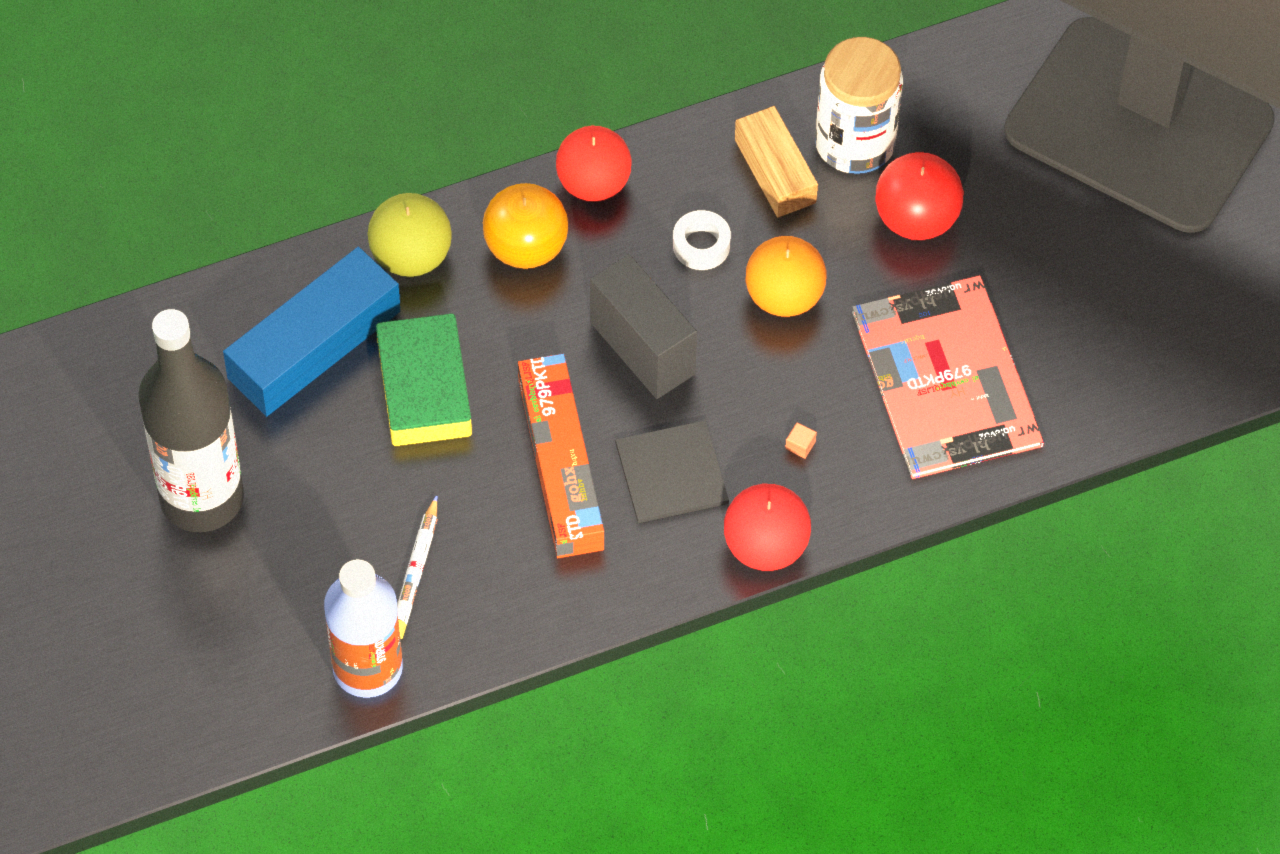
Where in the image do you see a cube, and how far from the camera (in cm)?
(801, 440), 361.0 cm

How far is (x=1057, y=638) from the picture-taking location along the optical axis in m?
4.317

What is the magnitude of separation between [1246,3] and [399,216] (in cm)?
78.8

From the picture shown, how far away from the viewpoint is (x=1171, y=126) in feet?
12.437

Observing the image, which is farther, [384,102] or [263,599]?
[384,102]

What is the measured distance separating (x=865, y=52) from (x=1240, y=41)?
0.344m

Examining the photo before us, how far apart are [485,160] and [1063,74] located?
982 millimetres

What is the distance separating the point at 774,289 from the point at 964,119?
0.297 meters

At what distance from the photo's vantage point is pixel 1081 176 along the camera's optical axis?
148.19 inches

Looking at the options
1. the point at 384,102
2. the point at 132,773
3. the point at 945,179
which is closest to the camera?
the point at 132,773

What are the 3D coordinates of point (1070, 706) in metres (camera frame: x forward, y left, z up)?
(4.278, -0.460, -0.299)

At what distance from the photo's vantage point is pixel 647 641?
3547mm

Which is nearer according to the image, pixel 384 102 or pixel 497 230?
pixel 497 230

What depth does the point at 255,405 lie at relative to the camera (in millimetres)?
3644

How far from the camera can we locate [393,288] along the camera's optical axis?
365.0 cm

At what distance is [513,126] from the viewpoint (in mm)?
4631

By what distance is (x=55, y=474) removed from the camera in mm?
3609

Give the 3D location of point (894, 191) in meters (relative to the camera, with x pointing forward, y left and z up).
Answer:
(3.687, -0.235, 0.217)
